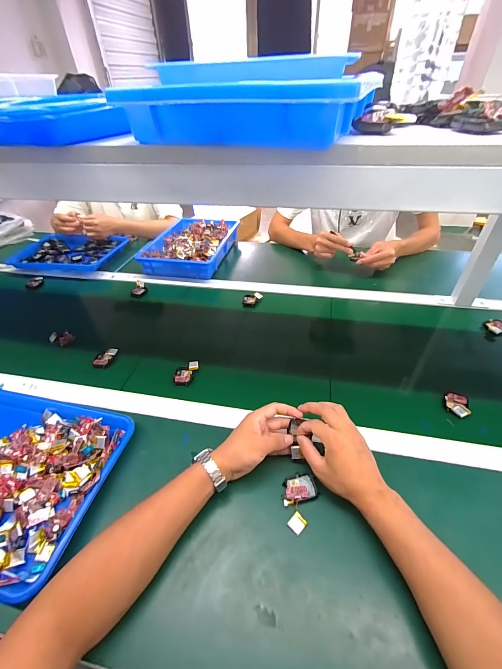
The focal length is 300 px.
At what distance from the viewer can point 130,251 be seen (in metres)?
1.02

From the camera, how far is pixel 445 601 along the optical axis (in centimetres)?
29.1

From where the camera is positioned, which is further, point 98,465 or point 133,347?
point 133,347

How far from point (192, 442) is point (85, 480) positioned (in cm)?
16.1

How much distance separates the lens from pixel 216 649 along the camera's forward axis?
32.2 centimetres

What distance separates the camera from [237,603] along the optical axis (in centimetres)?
34.5

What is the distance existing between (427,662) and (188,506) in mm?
294

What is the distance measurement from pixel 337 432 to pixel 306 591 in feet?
0.61

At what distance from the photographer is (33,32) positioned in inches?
73.00

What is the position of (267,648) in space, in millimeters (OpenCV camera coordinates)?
(18, 337, 321)

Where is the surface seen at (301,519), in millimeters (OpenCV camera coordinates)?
(69, 249, 402)

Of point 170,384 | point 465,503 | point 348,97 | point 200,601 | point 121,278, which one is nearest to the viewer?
point 348,97

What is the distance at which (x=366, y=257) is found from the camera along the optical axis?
823 millimetres

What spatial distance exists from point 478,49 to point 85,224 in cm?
252.3

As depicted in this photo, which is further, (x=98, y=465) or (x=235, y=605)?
(x=98, y=465)

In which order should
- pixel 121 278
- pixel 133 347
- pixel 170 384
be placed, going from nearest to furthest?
pixel 170 384 < pixel 133 347 < pixel 121 278

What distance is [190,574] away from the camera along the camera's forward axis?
0.37m

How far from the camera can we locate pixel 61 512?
0.42m

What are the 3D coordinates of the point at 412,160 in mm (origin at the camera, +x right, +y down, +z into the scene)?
(142, -154, 262)

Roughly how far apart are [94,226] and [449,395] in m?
1.10

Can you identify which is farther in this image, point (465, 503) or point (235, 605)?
point (465, 503)

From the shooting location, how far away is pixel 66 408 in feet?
1.79

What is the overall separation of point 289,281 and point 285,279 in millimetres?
14
